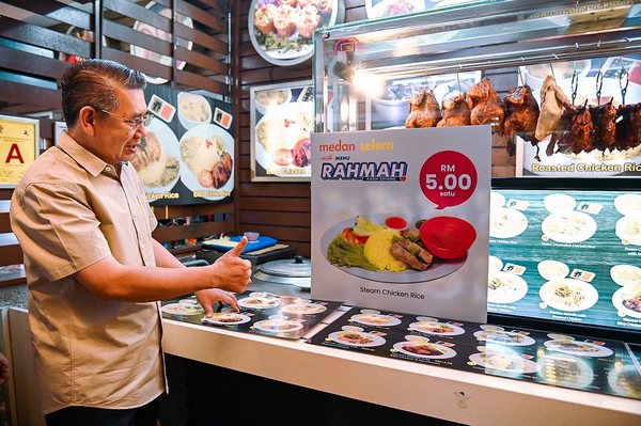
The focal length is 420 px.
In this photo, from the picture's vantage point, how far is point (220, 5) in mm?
2941

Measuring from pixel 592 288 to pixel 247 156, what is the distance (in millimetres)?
2312

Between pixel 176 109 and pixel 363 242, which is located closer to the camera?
pixel 363 242

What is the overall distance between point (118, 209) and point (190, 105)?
1544mm

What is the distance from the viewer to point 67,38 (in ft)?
6.64

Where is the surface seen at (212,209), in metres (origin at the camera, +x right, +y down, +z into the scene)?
(-0.75, -0.02, 2.92)

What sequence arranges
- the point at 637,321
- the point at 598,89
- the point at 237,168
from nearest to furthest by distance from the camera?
the point at 637,321 → the point at 598,89 → the point at 237,168

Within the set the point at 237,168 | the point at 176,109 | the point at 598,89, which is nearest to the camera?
the point at 598,89

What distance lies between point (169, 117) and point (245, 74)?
2.31ft

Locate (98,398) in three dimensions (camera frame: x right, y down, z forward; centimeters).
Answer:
(-64, 53, 121)

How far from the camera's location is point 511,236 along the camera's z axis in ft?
4.71

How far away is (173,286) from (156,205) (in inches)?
58.3

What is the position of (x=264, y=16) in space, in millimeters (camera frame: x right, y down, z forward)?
(-363, -1273, 2723)

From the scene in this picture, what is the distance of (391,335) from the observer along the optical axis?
1.29m

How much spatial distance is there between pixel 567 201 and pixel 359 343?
82 cm

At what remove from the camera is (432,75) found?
1.71 m

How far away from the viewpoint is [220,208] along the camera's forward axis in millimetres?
2980

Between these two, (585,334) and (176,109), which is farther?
(176,109)

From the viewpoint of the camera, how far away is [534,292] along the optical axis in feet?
4.52

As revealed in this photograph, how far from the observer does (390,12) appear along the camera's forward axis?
237cm

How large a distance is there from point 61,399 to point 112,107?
86cm

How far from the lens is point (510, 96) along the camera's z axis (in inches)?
59.9
